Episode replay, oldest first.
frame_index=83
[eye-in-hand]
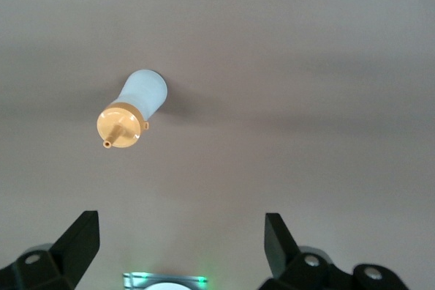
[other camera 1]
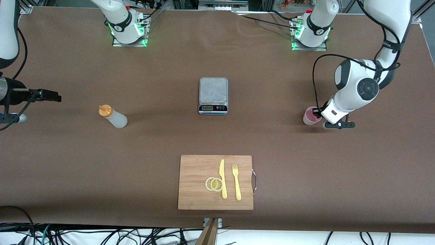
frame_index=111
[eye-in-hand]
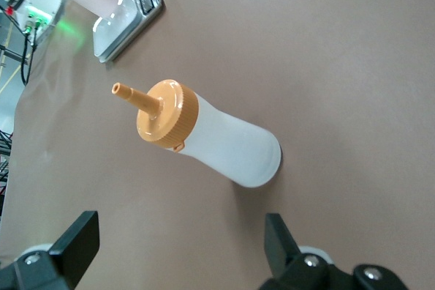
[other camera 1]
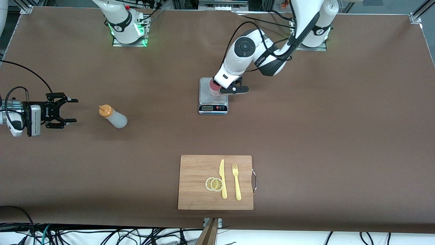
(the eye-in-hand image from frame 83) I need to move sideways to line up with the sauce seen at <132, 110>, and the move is 7.1 cm to the left.
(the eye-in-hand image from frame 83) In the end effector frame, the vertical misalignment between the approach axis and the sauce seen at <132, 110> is 4.5 cm up.
